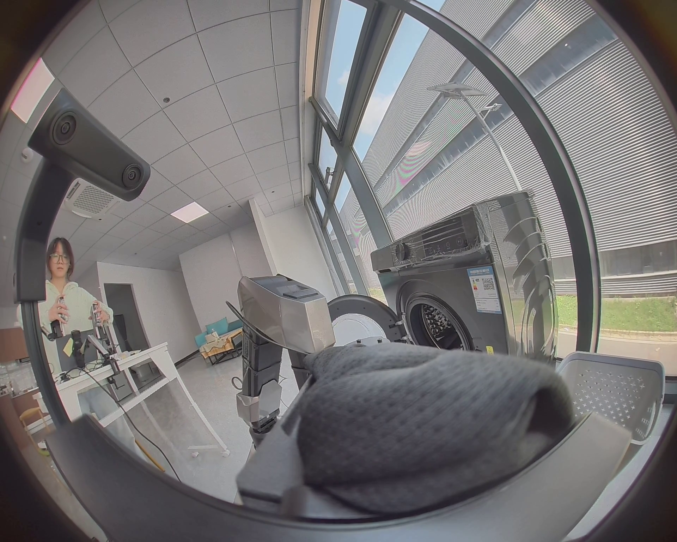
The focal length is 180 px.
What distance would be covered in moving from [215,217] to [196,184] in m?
1.356

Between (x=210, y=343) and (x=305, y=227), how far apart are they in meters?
3.794

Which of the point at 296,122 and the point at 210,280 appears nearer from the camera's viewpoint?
the point at 296,122

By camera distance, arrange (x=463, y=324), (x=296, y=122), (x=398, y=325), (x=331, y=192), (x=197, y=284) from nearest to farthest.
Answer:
(x=463, y=324)
(x=398, y=325)
(x=296, y=122)
(x=331, y=192)
(x=197, y=284)

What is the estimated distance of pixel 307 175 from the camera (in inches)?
141.95

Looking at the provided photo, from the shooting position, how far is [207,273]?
4566 mm

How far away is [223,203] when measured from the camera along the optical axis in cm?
327.3

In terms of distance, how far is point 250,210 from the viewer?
407.6 cm

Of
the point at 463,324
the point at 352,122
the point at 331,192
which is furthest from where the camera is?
the point at 331,192

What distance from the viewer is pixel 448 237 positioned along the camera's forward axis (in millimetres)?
389

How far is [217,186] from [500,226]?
12.233 feet

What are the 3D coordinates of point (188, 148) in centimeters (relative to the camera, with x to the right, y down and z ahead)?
(-192.0, -156.1, 166.8)

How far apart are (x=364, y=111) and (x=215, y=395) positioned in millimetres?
3684

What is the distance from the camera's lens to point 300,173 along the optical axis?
11.335 ft

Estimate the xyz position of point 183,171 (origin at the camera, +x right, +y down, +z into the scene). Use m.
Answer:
(-2.255, -1.439, 1.980)

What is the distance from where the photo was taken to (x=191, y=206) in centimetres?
283.4

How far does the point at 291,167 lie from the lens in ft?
10.237

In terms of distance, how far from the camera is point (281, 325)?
215mm

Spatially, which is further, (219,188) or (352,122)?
(219,188)

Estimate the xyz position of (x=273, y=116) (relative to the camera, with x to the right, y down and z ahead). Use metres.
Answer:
(-0.833, -1.967, 1.844)

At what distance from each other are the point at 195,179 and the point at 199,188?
29.2cm

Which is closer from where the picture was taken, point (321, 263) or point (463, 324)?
point (463, 324)

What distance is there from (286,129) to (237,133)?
26.75 inches
